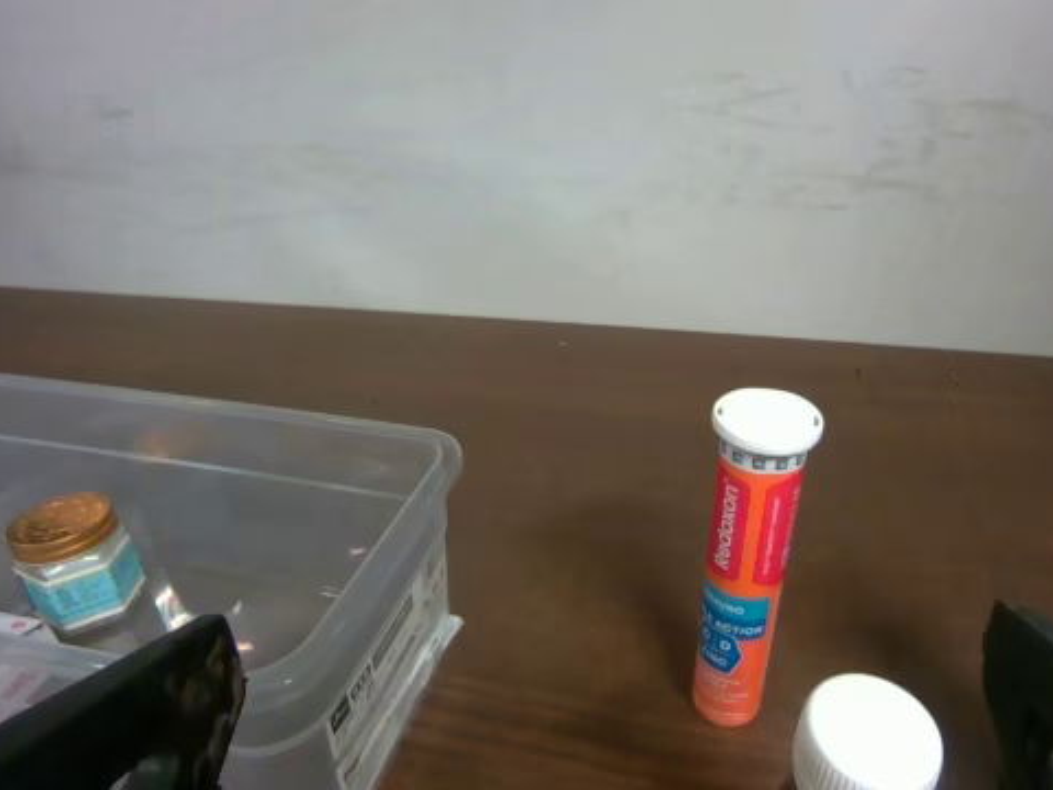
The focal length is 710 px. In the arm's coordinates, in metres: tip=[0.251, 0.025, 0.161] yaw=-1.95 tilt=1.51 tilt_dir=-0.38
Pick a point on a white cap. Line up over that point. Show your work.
White cap: at (865, 734)
Where the gripper would land: below the picture
Offset right in the picture: about 0.061 m
Offset up in the picture: about 0.032 m
Picture right, in the arm's axes = (cos(yaw), sin(yaw)) = (cos(-1.95), sin(-1.95)) = (-0.370, -0.929)
Picture up, in the arm's axes = (-sin(yaw), cos(yaw)) = (0.929, -0.370)
Move = offset right * picture right + offset up * picture up = 0.061 * (-0.370, -0.929) + 0.032 * (0.929, -0.370) = (0.007, -0.069) m
Goal = tip + move = (0.251, 0.025) + (0.007, -0.069) = (0.258, -0.044) m
Length of the move = sqrt(0.007^2 + (-0.069)^2) = 0.069 m
Already lined up (within 0.02 m)? 0.069 >= 0.02, so no
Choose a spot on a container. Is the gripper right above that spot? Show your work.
Container: at (768, 424)
Where the gripper would land: below the picture
Offset right in the picture: about 0.057 m
Offset up in the picture: about 0.122 m
Picture right, in the arm's axes = (cos(yaw), sin(yaw)) = (cos(-1.95), sin(-1.95)) = (-0.370, -0.929)
Picture up, in the arm's axes = (-sin(yaw), cos(yaw)) = (0.929, -0.370)
Move = offset right * picture right + offset up * picture up = 0.057 * (-0.370, -0.929) + 0.122 * (0.929, -0.370) = (0.092, -0.098) m
Goal = tip + move = (0.251, 0.025) + (0.092, -0.098) = (0.343, -0.073) m
Length of the move = sqrt(0.092^2 + (-0.098)^2) = 0.134 m
Lined up (within 0.02 m)? 0.134 >= 0.02, so no
